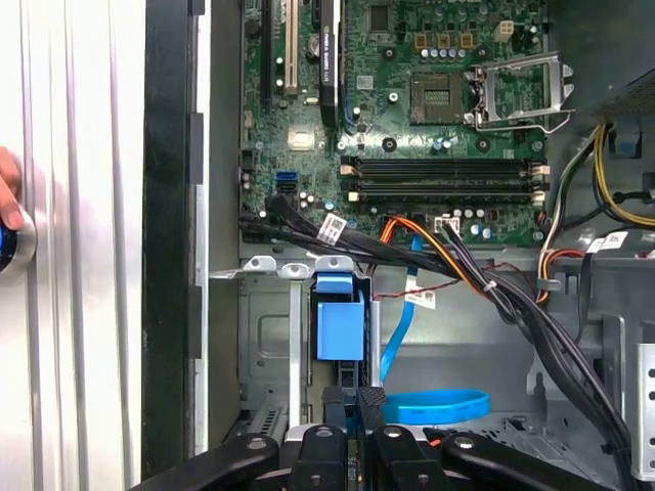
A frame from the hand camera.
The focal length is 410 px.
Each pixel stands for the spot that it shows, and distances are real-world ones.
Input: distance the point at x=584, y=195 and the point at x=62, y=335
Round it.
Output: About 46 cm
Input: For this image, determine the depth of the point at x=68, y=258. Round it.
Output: About 36 cm
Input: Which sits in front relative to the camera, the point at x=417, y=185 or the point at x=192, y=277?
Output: The point at x=192, y=277
